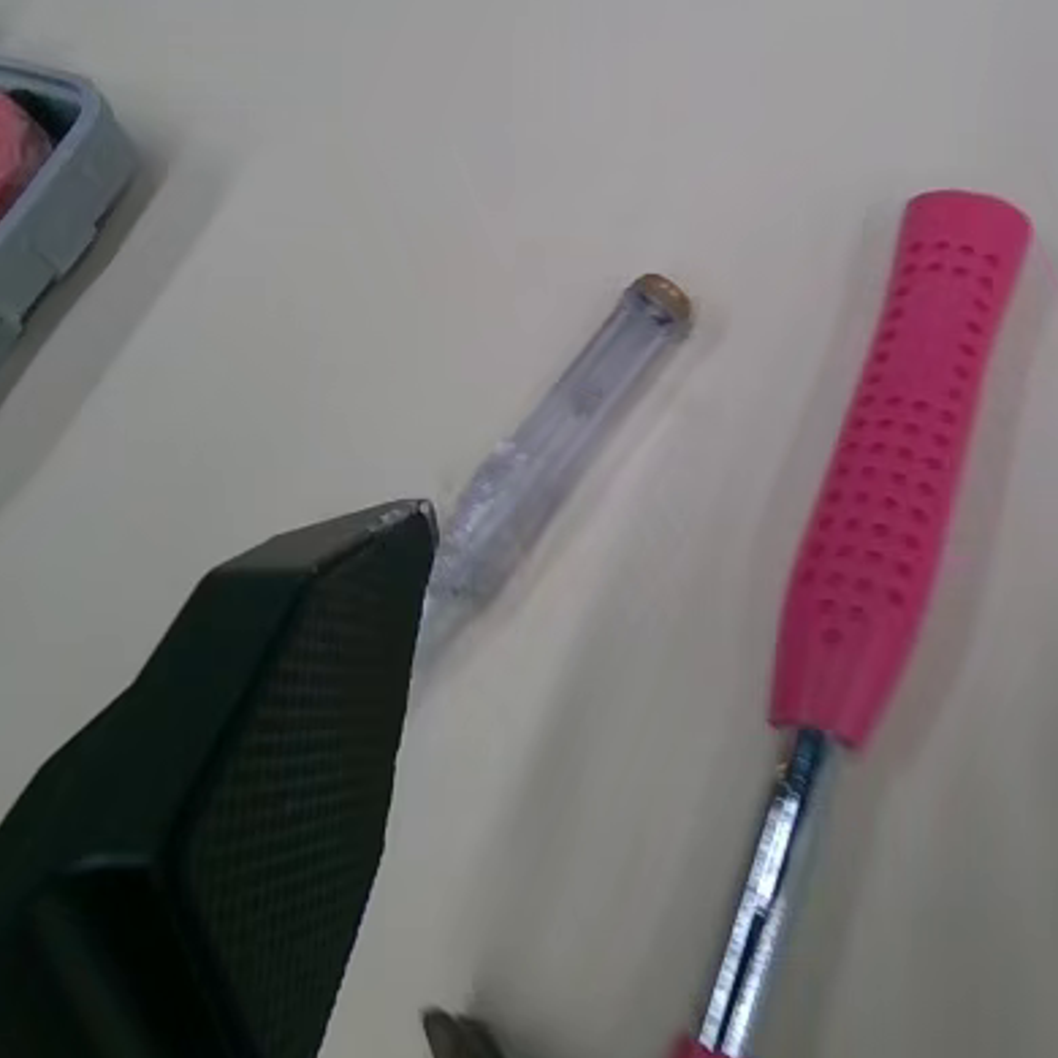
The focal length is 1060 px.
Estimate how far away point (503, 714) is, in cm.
17.6
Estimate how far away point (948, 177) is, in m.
0.213
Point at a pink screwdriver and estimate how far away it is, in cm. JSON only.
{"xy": [880, 522], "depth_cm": 16.6}
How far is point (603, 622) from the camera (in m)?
0.181
